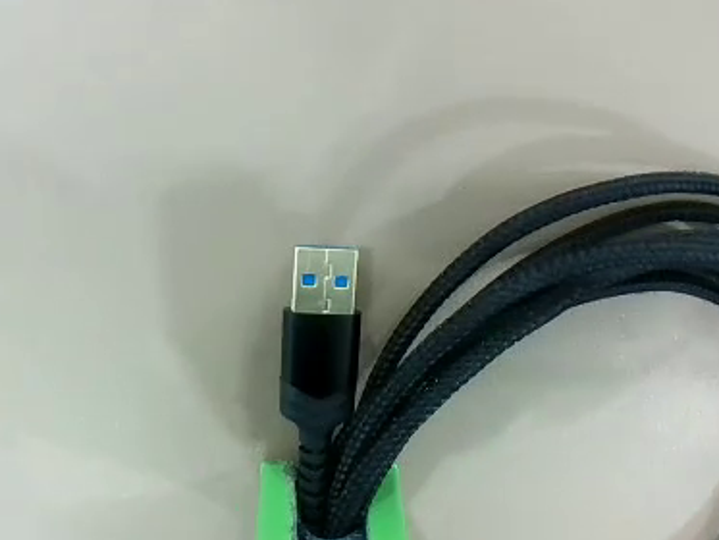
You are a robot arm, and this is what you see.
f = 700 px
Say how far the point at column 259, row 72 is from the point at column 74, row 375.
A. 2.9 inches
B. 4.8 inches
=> A.
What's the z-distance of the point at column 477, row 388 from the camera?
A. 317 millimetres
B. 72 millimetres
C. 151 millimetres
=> C.
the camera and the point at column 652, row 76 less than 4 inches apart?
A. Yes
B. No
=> B.
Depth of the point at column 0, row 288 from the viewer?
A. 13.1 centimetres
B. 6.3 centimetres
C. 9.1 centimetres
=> A.
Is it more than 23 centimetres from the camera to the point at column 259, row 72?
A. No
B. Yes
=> A.
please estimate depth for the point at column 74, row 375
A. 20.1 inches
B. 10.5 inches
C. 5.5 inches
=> C.
